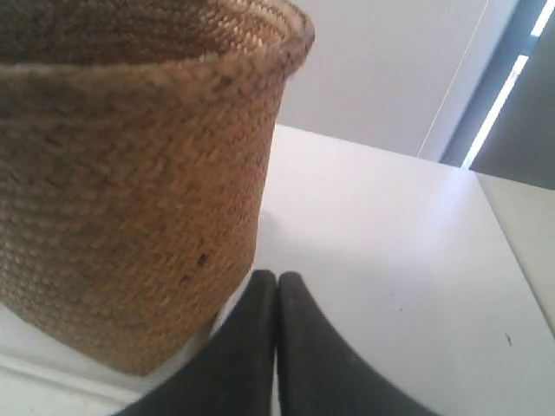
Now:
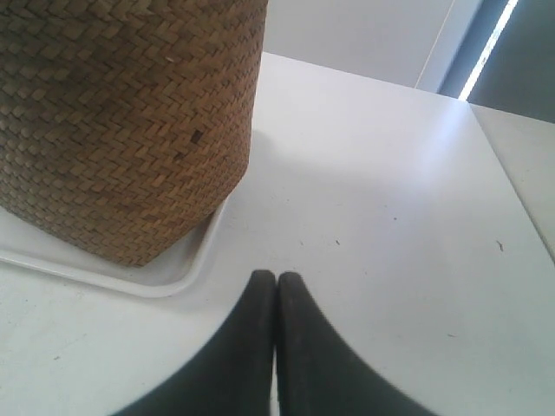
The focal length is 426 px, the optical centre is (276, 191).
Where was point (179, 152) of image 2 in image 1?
[185, 275]
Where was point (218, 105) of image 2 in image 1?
[224, 229]
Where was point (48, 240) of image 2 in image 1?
[57, 343]
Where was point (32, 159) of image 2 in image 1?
[45, 288]
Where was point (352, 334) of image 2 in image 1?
out of view
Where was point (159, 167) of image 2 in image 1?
[165, 291]
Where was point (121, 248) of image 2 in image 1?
[126, 361]
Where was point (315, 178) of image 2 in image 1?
[319, 262]
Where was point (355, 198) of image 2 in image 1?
[359, 284]
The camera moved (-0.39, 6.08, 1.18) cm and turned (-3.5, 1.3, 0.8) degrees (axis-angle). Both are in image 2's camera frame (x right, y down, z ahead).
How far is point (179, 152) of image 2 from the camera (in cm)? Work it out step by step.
Match in image 1: (185, 275)
Lens distortion: small
Without the rotation = (185, 275) rotated by (3.5, -1.3, -0.8) degrees = (177, 250)
Shift in y = 250 − 152 = 98 px
Pixels from centre = 250 − 191 = 59 px
Depth = (focal length × move down − pixels from centre × move ahead) ÷ shift = (426 × 6.08 − 59 × 1.18) ÷ 98 = (2590.08 − 69.62) ÷ 98 = 2520.46 ÷ 98 = 25.7 cm
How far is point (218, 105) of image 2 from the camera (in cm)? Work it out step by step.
Match in image 1: (224, 229)
Lens distortion: small
Without the rotation = (224, 229) rotated by (3.5, -1.3, -0.8) degrees = (215, 204)
Shift in y = 204 − 105 = 99 px
Pixels from centre = 204 − 191 = 13 px
Depth = (focal length × move down − pixels from centre × move ahead) ÷ shift = (426 × 6.08 − 13 × 1.18) ÷ 99 = (2590.08 − 15.34) ÷ 99 = 2574.74 ÷ 99 = 26.0 cm
